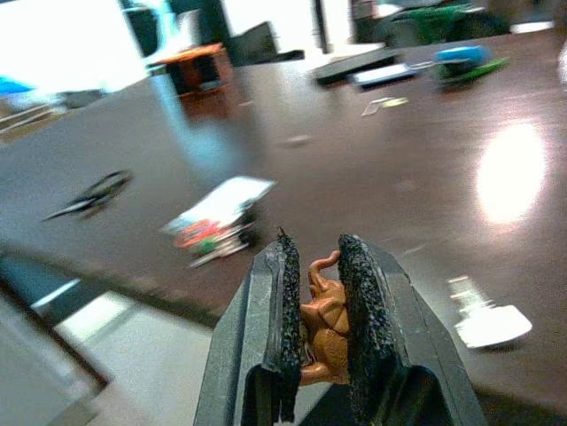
Q: Measure the small brown key charm at column 323, row 312 to the white-tagged key at column 493, row 325, straight line. Use cm. Format: JSON
A: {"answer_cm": 15.6}
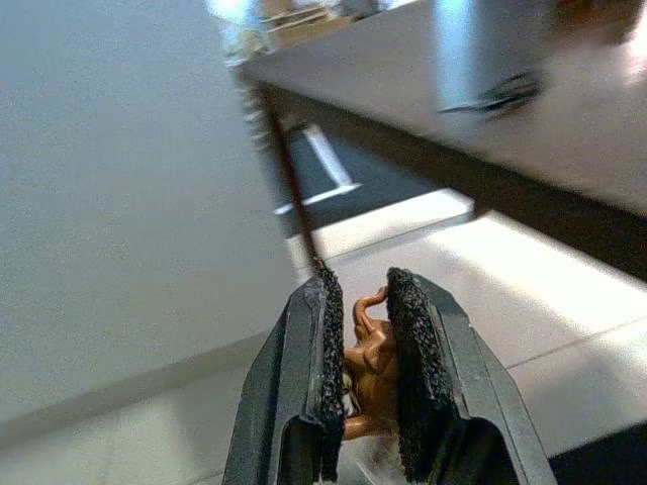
Q: Measure the spot at column 260, row 230 to the spot at column 554, row 199, straight line. Use cm. Format: JSON
A: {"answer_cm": 72.5}
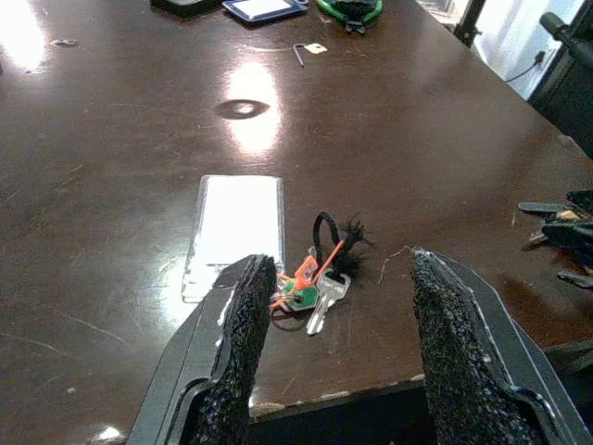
Q: Measure the spot at column 115, row 95 to the spot at column 575, row 334, straight line. Use cm. Format: JSON
A: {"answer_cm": 41.0}
